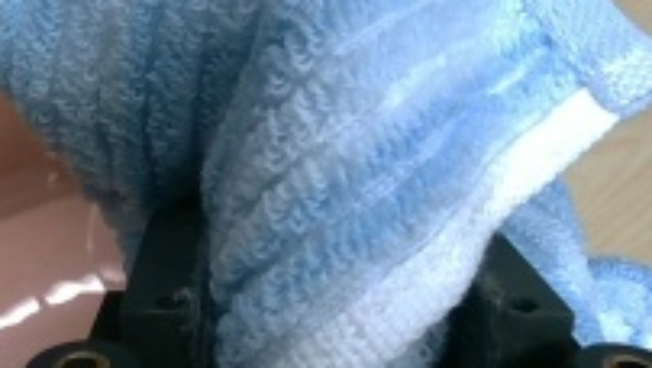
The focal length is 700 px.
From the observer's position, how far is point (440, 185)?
0.080 meters

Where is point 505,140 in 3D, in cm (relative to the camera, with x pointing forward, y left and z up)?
(8.4, -2.1, 0.5)

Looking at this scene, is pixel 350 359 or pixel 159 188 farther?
pixel 159 188

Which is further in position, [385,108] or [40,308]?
[40,308]

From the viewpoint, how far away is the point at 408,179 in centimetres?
7.9

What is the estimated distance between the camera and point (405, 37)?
82 mm

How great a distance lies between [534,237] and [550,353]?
0.076 ft

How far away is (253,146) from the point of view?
8.0 cm

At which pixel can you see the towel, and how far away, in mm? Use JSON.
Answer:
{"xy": [327, 98], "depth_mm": 78}

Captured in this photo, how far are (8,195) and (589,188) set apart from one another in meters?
0.327

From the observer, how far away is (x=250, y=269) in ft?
0.257

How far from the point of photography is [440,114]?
82 mm

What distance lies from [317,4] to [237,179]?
0.022 m

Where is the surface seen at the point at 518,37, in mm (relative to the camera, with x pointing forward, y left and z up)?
(89, -23, 18)

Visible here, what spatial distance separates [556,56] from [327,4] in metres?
0.030

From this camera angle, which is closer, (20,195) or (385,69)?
(385,69)

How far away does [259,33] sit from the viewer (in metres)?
0.082

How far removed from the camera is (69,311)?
0.998 feet
